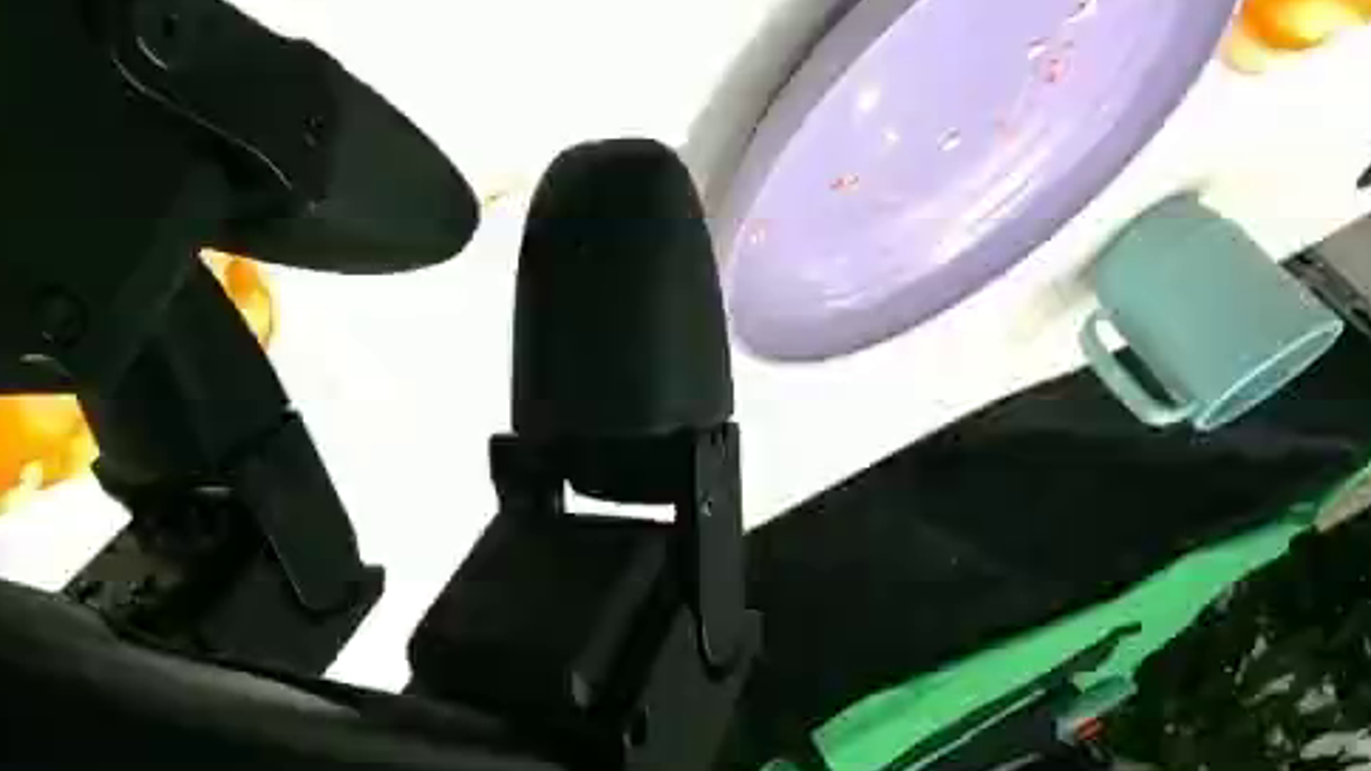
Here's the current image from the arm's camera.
Q: Please work out how wide the teal mug is. Report lengths in centimetres.
A: About 11.5 centimetres.
Q: Is the plate farther from the camera than the teal mug, or is it the other way around?
A: The teal mug.
